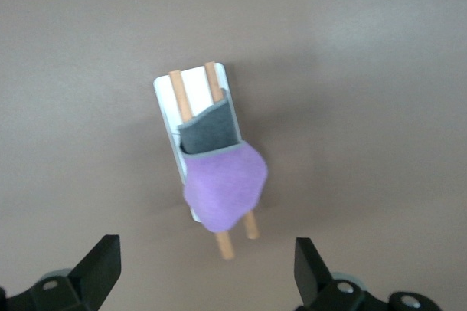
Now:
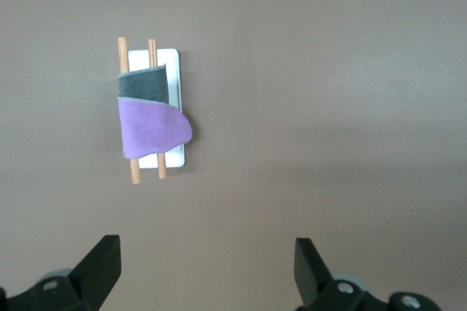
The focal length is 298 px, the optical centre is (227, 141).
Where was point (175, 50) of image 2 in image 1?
[219, 64]
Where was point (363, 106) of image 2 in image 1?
[447, 85]
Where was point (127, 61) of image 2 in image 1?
[187, 103]
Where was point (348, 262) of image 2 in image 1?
[447, 257]
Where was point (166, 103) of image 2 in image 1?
[238, 141]
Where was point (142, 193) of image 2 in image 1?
[209, 247]
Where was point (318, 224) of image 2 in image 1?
[412, 227]
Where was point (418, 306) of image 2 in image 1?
on the gripper
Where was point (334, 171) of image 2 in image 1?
[422, 166]
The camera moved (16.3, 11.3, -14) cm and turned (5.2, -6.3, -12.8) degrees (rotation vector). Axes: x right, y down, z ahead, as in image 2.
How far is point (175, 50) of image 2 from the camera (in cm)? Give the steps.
In image 1: (219, 64)
Lens distortion: small
Without the rotation = (219, 64) rotated by (-5.2, 6.3, 12.8) degrees = (266, 95)
Parallax in x = 266 - 175 = 91 px
Pixels from centre = 266 - 227 = 39 px
Depth = (focal length * move right - pixels from centre * move ahead) / parallax = (298 * 16.3 - 39 * (-14)) / 91 = (4857.4 - (-546)) / 91 = 5403.4 / 91 = 59.4 cm
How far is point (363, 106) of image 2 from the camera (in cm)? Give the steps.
In image 1: (447, 85)
Lens distortion: small
Without the rotation = (447, 85) rotated by (-5.2, 6.3, 12.8) degrees = (505, 167)
Parallax in x = 505 - 363 = 142 px
Pixels from centre = 505 - 227 = 278 px
Depth = (focal length * move right - pixels from centre * move ahead) / parallax = (298 * 16.3 - 278 * (-14)) / 142 = (4857.4 - (-3892)) / 142 = 8749.4 / 142 = 61.6 cm
